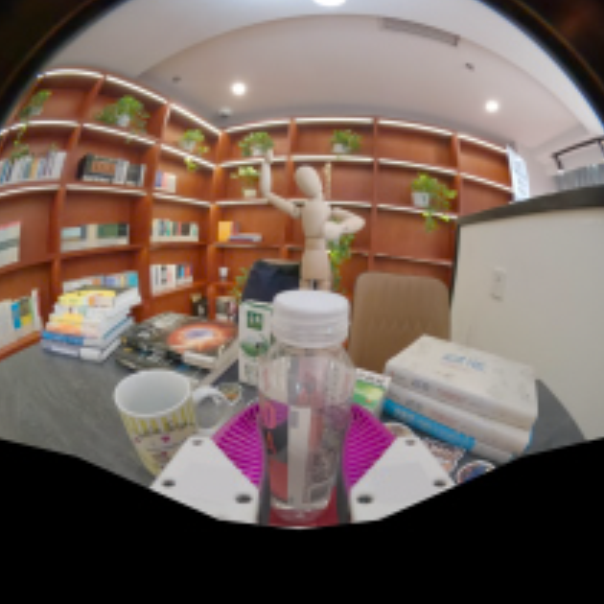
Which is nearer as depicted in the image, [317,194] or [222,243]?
[317,194]

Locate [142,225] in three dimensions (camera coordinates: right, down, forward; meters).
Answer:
(-1.199, -0.572, 1.546)

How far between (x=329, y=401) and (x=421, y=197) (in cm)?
215.5

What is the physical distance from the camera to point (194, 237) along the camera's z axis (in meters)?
2.250

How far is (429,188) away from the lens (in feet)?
5.790

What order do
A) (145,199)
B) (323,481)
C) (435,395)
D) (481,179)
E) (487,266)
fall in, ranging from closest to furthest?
(323,481), (435,395), (487,266), (145,199), (481,179)

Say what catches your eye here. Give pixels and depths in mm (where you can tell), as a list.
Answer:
- green-white box [257,329]: 361 mm
- clear plastic bottle [303,418]
- white mug [159,415]: 160 mm
- wooden mannequin [314,222]

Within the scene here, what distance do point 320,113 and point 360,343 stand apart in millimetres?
2271

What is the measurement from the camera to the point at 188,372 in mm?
355

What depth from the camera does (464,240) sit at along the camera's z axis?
0.942 m

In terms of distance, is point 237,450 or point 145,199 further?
point 145,199

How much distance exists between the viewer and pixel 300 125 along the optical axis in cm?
199.4

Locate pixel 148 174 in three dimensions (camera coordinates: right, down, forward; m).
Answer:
(-1.168, -0.971, 1.451)

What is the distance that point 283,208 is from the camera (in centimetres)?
31.6

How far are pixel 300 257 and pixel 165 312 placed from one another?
1.377 meters

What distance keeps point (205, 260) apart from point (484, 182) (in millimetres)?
2963

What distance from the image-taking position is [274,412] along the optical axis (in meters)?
0.105

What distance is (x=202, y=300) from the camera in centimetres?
255.9
